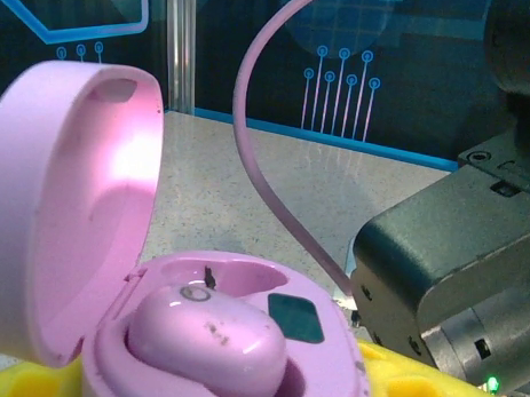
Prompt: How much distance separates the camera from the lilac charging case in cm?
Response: 6.7

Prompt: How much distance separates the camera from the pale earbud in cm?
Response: 5.3

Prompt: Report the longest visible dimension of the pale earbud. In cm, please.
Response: 2.1

